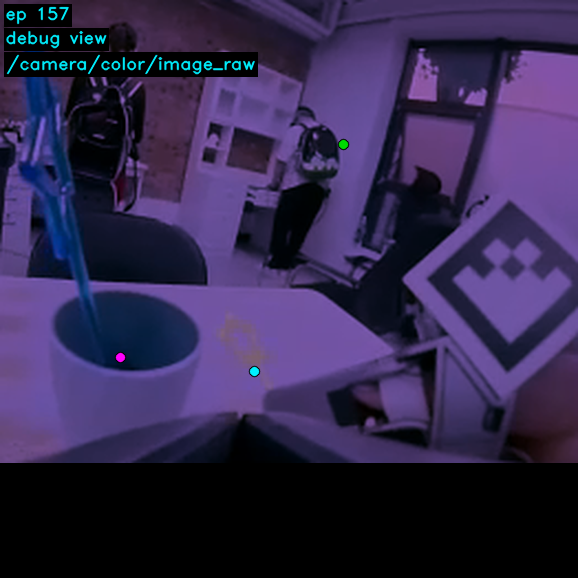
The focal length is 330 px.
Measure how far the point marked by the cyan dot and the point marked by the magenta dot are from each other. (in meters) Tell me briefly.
0.19 m
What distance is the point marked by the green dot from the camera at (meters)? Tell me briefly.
It's 3.40 m away.
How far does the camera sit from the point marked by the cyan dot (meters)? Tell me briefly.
Roughly 0.34 m from the viewpoint.
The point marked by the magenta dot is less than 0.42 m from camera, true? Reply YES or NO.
YES.
